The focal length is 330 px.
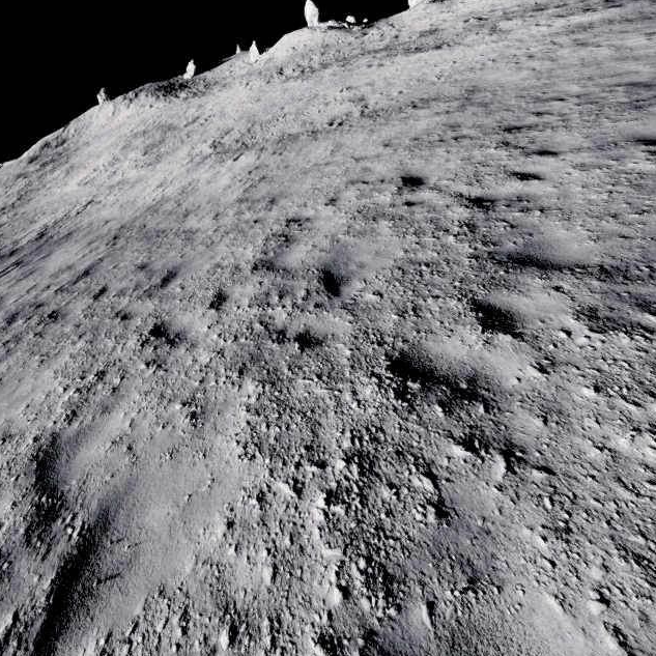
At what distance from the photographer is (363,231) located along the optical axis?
6090 mm

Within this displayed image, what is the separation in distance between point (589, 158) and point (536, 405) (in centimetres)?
562

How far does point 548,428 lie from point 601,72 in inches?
493

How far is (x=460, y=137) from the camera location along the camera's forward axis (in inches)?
351

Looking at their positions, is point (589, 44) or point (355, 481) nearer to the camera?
point (355, 481)

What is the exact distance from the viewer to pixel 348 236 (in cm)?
609

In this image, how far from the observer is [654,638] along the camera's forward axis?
1.46 meters

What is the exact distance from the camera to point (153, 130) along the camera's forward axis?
39484 mm

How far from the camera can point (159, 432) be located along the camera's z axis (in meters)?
3.40

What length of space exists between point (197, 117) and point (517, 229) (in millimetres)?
40277

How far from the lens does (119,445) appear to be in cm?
343

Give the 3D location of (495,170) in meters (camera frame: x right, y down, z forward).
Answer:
(3.29, -3.09, 6.52)

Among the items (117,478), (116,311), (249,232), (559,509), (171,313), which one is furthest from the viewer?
(249,232)

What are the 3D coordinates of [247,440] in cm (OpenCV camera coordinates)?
(-73, 102, 298)

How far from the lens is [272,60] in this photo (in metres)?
44.6

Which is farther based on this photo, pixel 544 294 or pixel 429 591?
pixel 544 294

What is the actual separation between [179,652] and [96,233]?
52.3 ft

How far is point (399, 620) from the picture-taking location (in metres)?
1.74

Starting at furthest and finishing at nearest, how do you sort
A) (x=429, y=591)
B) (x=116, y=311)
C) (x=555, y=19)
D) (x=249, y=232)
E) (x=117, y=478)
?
(x=555, y=19), (x=249, y=232), (x=116, y=311), (x=117, y=478), (x=429, y=591)

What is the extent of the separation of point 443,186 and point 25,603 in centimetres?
793

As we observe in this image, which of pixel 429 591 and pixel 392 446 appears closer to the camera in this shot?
pixel 429 591

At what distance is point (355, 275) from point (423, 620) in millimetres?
3876

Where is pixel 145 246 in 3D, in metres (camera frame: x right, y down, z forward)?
(-5.52, -2.47, 9.99)
